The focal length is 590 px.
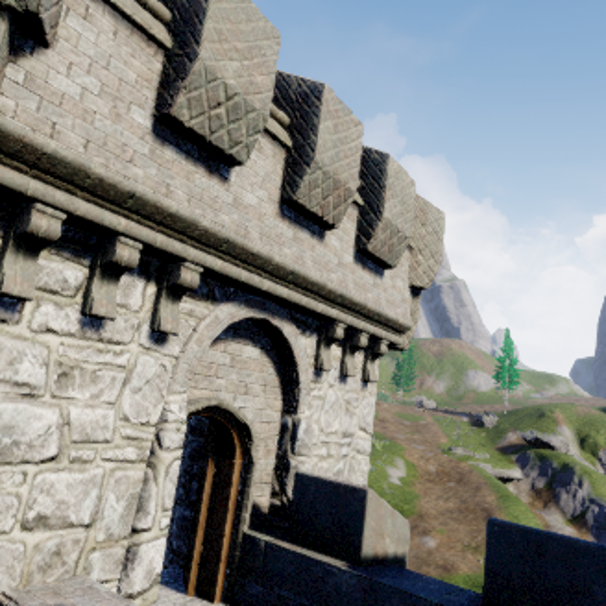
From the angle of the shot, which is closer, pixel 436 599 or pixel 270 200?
pixel 436 599

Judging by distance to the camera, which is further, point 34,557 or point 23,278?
point 34,557

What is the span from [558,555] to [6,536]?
556 cm

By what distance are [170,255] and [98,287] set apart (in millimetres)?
920

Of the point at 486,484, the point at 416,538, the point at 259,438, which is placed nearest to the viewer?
the point at 259,438

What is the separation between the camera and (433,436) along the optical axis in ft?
212

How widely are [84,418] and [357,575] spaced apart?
3994 millimetres

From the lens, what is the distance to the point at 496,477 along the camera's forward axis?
56765mm

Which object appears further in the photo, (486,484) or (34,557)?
(486,484)

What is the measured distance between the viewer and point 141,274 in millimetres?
6805

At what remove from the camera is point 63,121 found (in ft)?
17.2

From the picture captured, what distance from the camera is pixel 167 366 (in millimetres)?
7249

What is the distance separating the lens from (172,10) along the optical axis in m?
6.37

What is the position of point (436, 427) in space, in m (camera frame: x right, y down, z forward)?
(15.28, 14.01, 69.03)

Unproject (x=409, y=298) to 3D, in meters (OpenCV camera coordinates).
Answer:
(2.29, -0.14, 12.84)

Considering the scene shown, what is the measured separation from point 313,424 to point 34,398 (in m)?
5.54

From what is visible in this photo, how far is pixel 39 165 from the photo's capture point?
5.13m

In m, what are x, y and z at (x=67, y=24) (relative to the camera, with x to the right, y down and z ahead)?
(-2.16, -2.55, 5.21)

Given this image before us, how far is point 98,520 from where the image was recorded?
255 inches

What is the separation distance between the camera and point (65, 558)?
6142mm

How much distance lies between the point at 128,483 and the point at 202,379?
1956mm

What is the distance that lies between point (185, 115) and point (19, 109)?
177cm

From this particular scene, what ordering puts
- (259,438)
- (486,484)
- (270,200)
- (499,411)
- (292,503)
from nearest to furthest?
(270,200) < (292,503) < (259,438) < (486,484) < (499,411)
